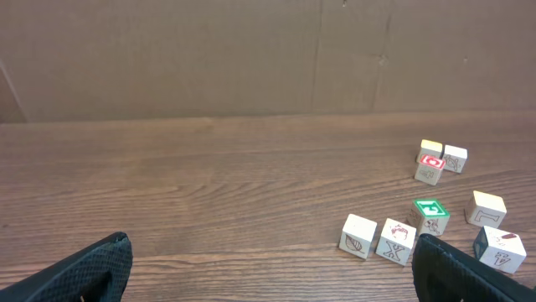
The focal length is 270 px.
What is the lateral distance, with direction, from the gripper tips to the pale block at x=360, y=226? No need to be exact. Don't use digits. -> Ten centimetres right.
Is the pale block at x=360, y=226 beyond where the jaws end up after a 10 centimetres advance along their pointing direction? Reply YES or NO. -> YES.
